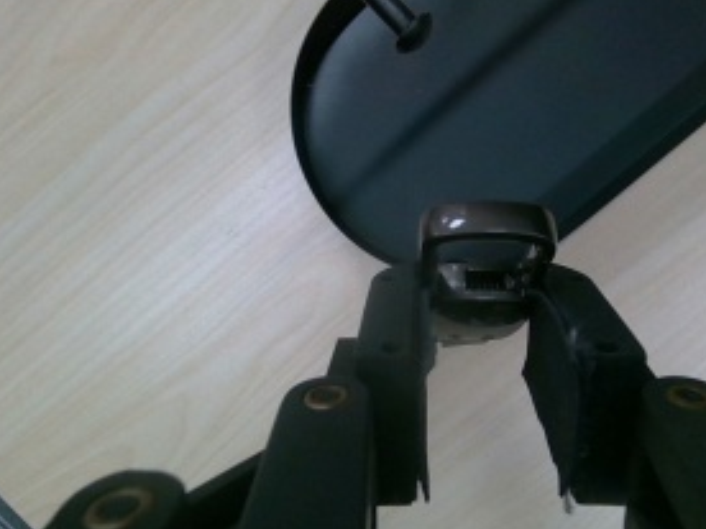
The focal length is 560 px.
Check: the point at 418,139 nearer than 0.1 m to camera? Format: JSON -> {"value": false}
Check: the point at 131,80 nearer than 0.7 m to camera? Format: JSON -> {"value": true}
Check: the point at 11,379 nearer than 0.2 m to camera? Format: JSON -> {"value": false}
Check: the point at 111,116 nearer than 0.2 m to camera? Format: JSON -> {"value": false}
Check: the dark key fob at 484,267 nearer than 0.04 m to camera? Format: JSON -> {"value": false}
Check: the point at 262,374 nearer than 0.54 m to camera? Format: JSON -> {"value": true}
